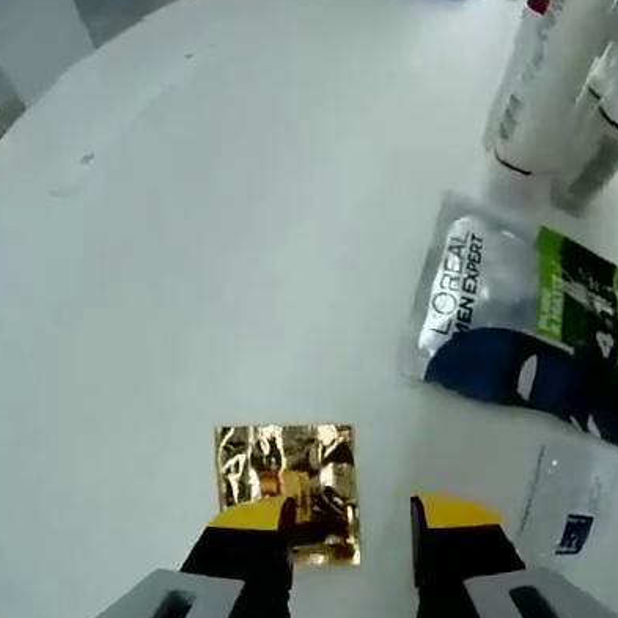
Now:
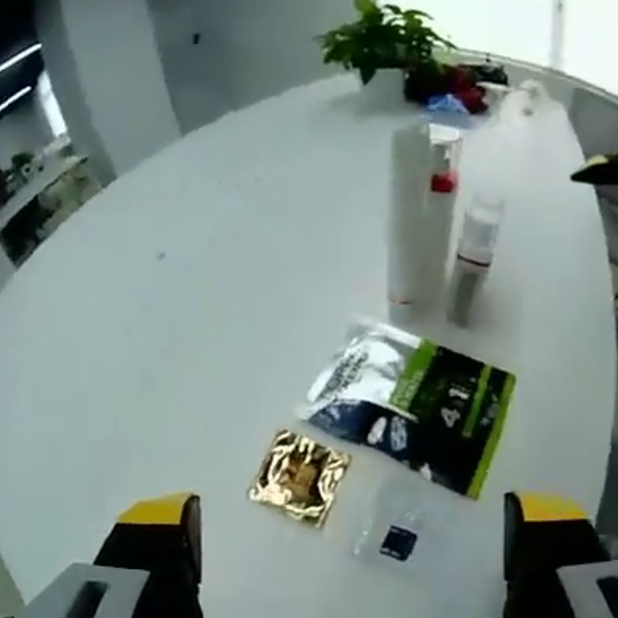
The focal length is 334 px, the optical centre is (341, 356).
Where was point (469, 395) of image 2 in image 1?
[613, 310]
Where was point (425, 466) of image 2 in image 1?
[590, 418]
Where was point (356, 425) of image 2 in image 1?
[494, 372]
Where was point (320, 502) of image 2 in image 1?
hidden
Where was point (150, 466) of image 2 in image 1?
[144, 515]
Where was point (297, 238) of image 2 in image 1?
[299, 92]
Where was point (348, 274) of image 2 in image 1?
[399, 132]
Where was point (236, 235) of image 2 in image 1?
[198, 102]
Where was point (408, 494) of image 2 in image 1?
[573, 465]
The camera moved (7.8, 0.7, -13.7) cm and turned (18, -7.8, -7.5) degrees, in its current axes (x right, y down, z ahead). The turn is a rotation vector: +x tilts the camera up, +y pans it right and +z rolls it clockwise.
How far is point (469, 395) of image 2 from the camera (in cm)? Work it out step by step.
Match in image 1: (613, 310)
Lens distortion: too large to triangulate
Depth by eye ≈ 26.3 cm
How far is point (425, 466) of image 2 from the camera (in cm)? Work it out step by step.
Match in image 1: (590, 418)
Lens distortion: too large to triangulate
Depth by eye ≈ 23.6 cm
